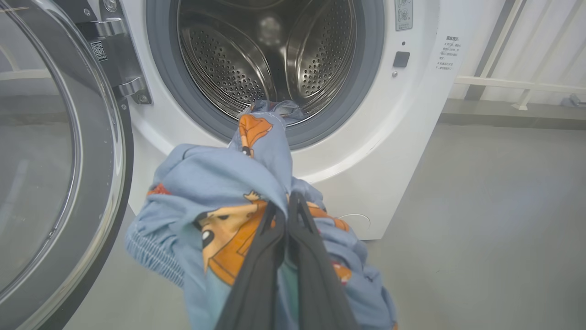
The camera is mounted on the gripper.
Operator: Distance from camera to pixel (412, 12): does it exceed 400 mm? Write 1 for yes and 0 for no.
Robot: 0
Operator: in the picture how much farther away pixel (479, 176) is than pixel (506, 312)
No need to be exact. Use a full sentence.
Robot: Measured from the camera, pixel (479, 176) sits behind pixel (506, 312) by 370 mm.
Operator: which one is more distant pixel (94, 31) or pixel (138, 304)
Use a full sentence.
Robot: For pixel (94, 31) versus pixel (138, 304), the deeper object is pixel (138, 304).
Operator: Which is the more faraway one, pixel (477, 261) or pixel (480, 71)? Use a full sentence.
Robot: Given pixel (477, 261) and pixel (480, 71), the farther one from the lens is pixel (480, 71).
